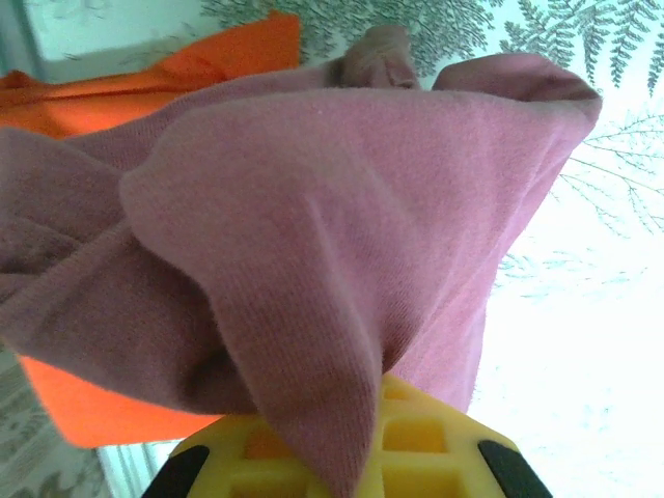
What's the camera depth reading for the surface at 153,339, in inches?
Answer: The surface at 153,339 lies at roughly 2.4 inches from the camera.
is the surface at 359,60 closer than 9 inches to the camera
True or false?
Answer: True.
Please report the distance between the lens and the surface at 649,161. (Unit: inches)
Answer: Measured from the camera, the surface at 649,161 is 8.3 inches away.
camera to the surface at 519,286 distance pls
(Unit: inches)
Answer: The picture puts the surface at 519,286 at a depth of 9.0 inches.
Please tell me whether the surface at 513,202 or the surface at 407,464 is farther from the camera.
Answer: Between the surface at 513,202 and the surface at 407,464, the more distant from the lens is the surface at 513,202.
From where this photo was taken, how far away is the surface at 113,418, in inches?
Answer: In camera coordinates, the surface at 113,418 has a depth of 8.1 inches.
